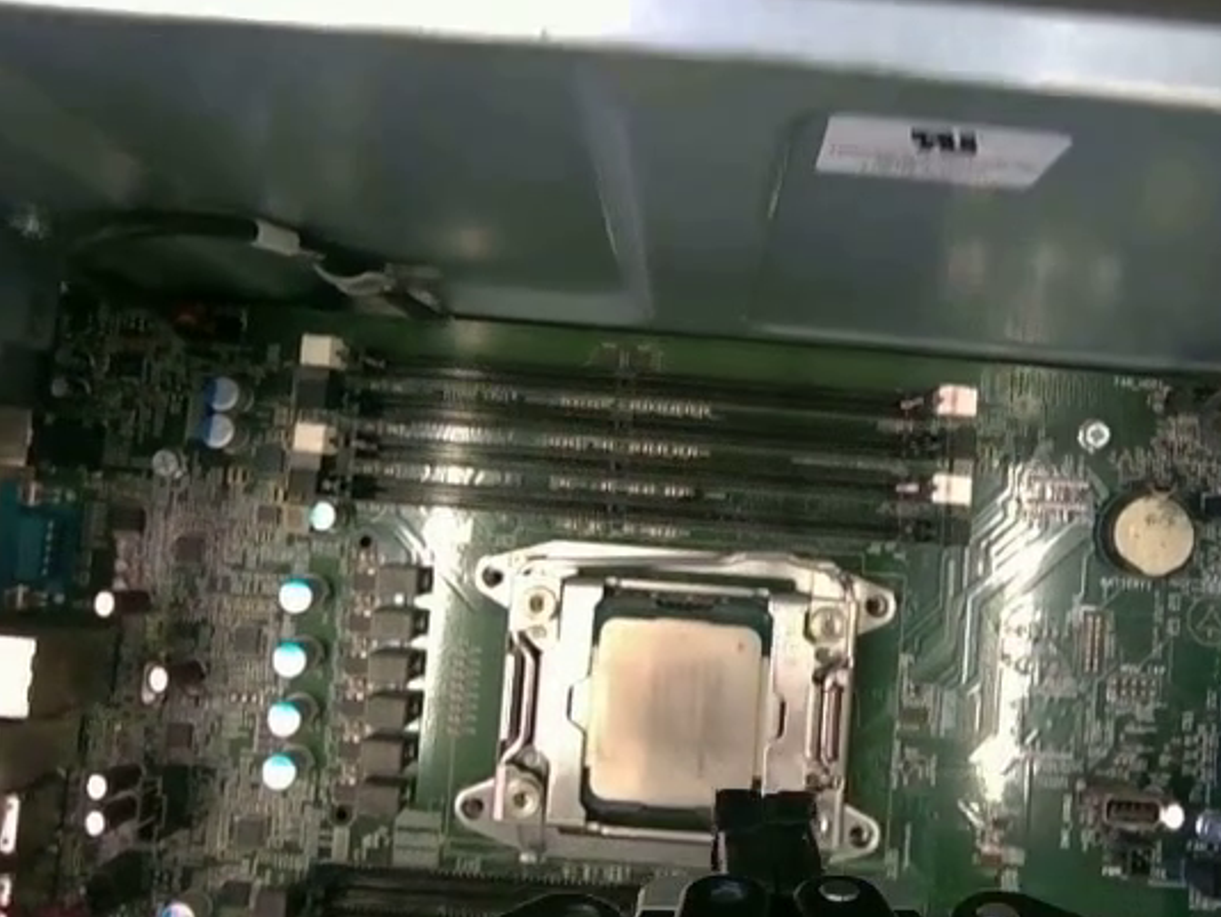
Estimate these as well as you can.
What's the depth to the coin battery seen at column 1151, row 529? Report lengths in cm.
22

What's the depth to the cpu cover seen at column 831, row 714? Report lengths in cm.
22

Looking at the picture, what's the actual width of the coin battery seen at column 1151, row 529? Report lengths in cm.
2

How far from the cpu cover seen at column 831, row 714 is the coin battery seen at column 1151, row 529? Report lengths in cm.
9

